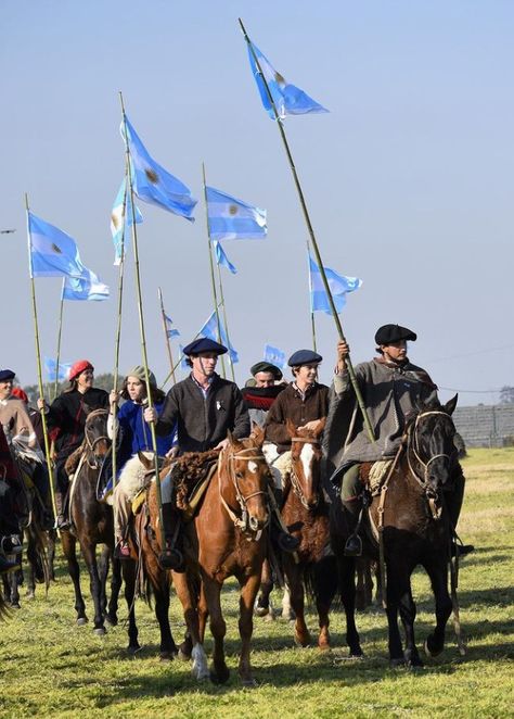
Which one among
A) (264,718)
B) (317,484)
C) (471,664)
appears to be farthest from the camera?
(317,484)

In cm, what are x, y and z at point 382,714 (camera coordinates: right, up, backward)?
(82, -232, -1027)

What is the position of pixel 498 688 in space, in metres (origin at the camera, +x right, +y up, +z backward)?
(1.70, -2.31, -11.04)

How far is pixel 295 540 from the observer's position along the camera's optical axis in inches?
489

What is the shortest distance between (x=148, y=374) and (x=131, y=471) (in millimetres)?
1657

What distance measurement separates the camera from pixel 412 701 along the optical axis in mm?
10656

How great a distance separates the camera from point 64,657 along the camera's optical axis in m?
14.2

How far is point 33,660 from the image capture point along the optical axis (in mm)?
13969

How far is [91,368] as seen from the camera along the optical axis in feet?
62.3

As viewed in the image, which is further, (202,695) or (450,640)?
(450,640)

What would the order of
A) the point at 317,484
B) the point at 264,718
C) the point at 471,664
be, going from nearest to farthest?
the point at 264,718, the point at 471,664, the point at 317,484

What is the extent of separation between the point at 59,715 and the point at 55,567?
1363 cm

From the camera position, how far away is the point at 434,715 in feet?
33.2

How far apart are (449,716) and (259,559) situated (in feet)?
8.02

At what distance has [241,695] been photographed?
11.3 metres

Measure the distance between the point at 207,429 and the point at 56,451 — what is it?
5.77 m

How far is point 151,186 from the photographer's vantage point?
14.7 meters

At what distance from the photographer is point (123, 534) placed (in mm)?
14594

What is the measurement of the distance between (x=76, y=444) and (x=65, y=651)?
506 cm

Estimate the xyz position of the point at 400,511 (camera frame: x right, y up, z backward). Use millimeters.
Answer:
(1152, -1213, -12570)

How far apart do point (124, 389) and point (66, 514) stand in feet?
10.0

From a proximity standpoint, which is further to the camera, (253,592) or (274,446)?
(274,446)

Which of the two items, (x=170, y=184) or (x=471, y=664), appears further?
(x=170, y=184)
